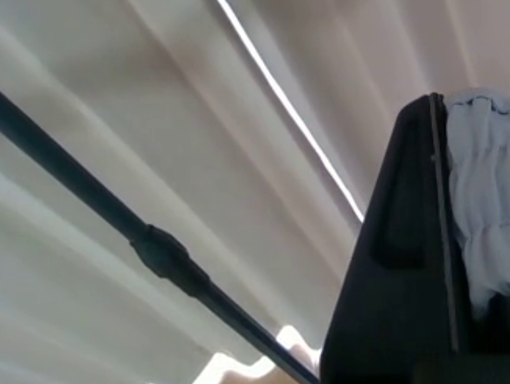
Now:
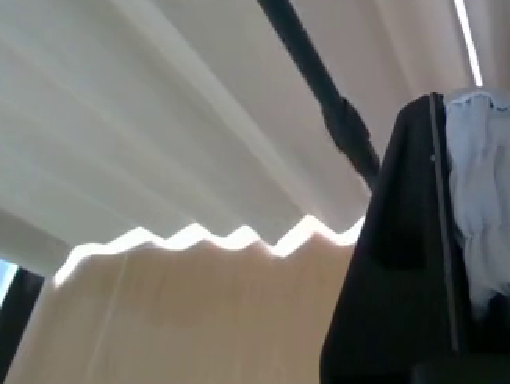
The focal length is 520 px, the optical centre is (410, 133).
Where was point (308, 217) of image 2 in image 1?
[218, 355]
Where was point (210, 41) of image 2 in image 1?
[60, 194]
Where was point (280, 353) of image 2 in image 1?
out of view
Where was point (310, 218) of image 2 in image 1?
[220, 356]
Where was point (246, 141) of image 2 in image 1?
[128, 288]
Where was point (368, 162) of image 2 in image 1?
[200, 284]
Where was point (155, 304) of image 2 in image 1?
out of view
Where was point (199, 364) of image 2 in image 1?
out of view
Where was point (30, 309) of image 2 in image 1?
out of view
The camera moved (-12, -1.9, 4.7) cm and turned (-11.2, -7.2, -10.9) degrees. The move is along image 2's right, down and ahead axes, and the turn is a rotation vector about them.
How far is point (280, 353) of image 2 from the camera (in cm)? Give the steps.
Match in image 1: out of view, so can't triangulate
Depth by eye ≈ 129.0 cm
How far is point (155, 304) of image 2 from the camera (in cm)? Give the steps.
Match in image 1: out of view, so can't triangulate
Depth by eye ≈ 145.3 cm
